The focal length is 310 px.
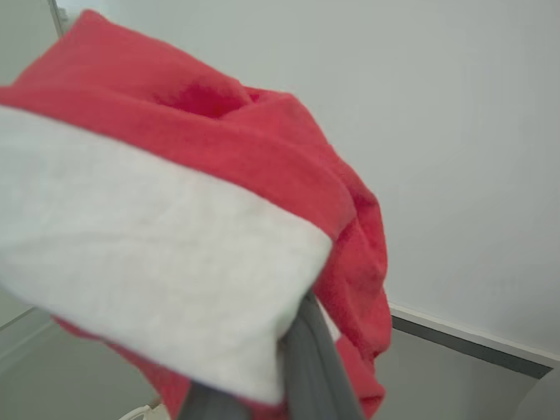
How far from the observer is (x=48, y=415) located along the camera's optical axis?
1.592ft

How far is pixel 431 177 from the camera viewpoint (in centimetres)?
53.7

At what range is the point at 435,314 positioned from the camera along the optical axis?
0.643 m

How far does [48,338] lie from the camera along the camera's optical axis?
28.53 inches

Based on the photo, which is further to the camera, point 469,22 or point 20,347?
point 20,347

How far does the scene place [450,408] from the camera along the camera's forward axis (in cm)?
53.0

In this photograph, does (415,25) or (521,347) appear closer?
(415,25)

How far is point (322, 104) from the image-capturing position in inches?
23.57

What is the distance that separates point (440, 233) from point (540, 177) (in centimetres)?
17.5

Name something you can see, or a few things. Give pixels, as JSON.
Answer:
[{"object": "cloth", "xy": [160, 203]}]

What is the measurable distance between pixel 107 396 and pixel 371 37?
2.434 ft

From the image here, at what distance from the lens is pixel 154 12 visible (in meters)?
0.741

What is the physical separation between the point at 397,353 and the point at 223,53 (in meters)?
0.756

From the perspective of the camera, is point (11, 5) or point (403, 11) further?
point (11, 5)

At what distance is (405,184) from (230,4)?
1.604 feet

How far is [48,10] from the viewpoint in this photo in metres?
0.645

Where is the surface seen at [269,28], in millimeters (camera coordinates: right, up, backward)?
(-21, 341, -598)

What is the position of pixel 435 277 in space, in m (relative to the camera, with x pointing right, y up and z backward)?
(0.315, -0.137, -0.611)
